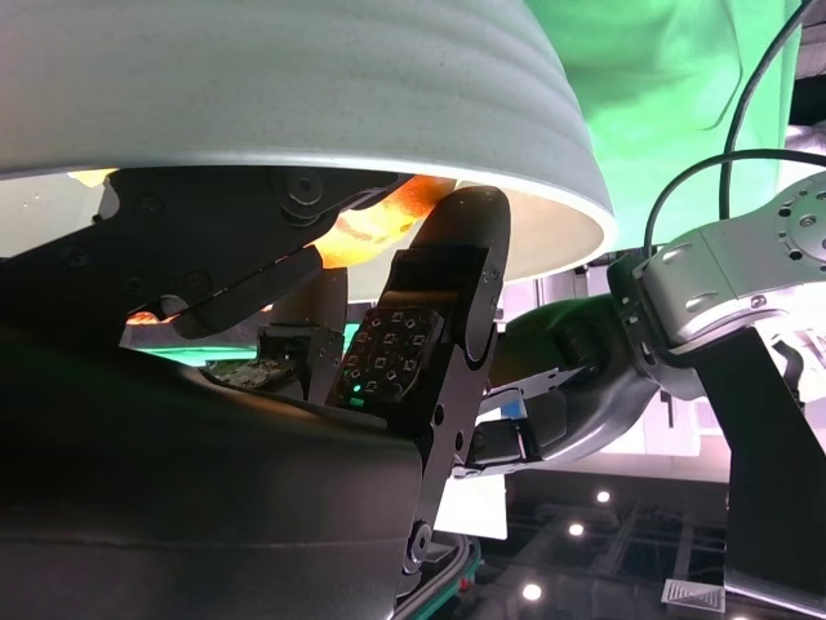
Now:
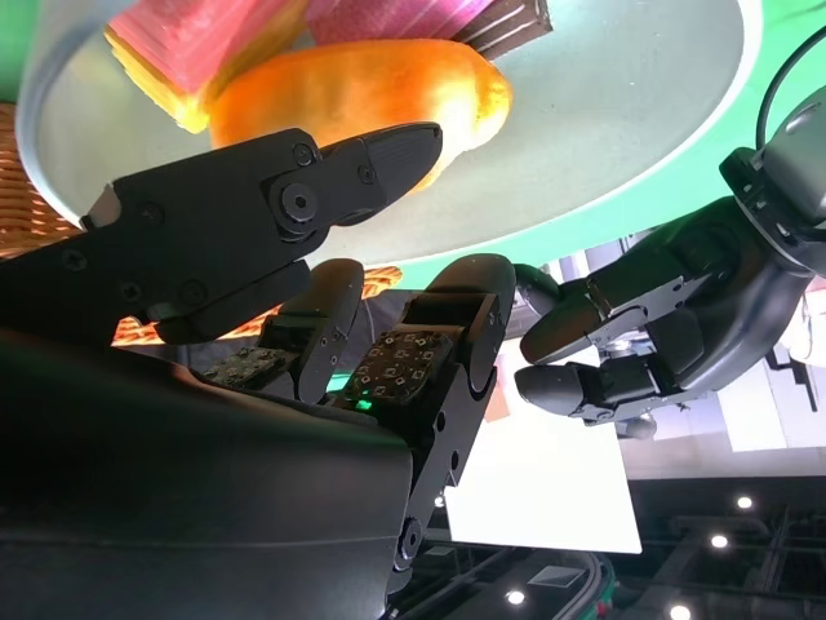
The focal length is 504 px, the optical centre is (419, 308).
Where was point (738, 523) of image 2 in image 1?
[595, 514]
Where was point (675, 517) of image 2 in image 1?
[543, 505]
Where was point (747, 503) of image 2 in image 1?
[605, 497]
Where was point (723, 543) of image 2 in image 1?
[579, 531]
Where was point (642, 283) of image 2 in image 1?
[525, 364]
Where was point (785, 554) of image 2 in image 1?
[627, 544]
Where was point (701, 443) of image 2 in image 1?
hidden
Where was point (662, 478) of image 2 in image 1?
[537, 469]
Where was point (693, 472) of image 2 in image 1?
[565, 465]
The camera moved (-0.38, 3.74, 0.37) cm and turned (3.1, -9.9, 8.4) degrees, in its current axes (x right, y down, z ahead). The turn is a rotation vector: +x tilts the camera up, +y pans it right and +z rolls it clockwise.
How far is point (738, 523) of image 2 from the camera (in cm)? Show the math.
In image 1: (595, 514)
Lens distortion: small
With the camera's turn undone = (595, 514) rotated by (-3.1, 9.9, -8.4) degrees = (740, 528)
Shift in y = 528 − 523 = 5 px, too small to triangulate
Depth by eye ≈ 502.4 cm
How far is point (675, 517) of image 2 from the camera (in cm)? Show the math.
In image 1: (543, 505)
Lens distortion: small
With the camera's turn undone = (543, 505) rotated by (-3.1, 9.9, -8.4) degrees = (677, 523)
Shift in y = 523 − 517 = 6 px, too small to triangulate
Depth by eye ≈ 546.3 cm
